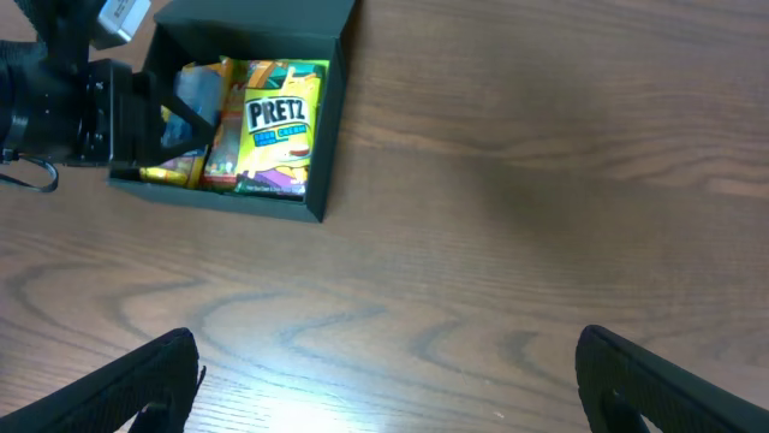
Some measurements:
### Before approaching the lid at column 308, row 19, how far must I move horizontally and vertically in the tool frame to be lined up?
Left by 80 millimetres, up by 88 millimetres.

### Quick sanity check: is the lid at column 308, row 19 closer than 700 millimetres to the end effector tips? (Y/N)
Y.

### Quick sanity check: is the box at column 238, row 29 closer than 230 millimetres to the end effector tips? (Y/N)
N.

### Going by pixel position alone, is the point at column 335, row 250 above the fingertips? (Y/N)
Y.

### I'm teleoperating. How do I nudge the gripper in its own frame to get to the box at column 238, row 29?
Left by 151 millimetres, up by 79 millimetres, forward by 375 millimetres.

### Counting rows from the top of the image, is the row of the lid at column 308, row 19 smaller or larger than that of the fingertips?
Smaller.

